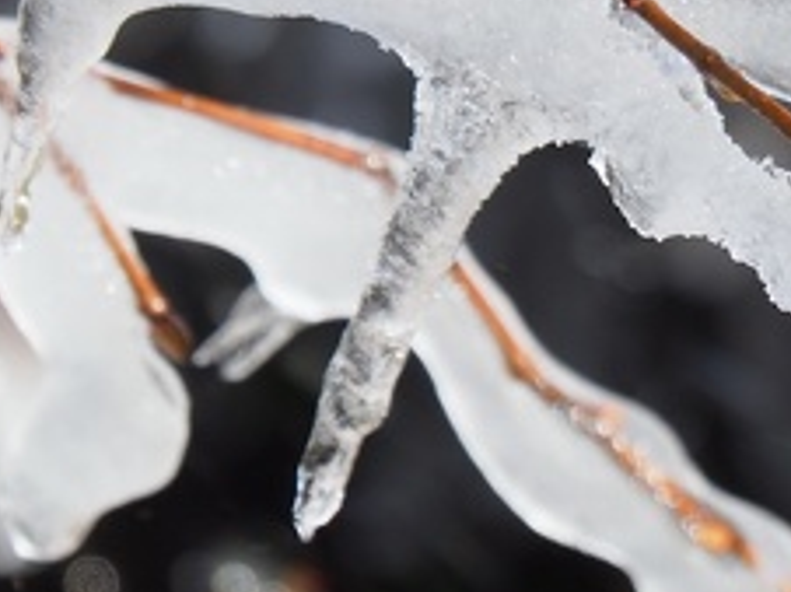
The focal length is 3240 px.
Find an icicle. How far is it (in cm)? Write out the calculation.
Location: (407, 271)
Endpoints: (299, 534), (488, 82)
Apparent span = sqrt((488 - 299)^2 + (534 - 82)^2) = 490 px
Actual span ≈ 3.5 cm
Depth = focal length * actual span / apparent span = 3240 * 3.5 / 490 = 23.1 cm
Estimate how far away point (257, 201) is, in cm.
28.1
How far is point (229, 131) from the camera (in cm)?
27.9
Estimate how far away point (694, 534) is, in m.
0.290
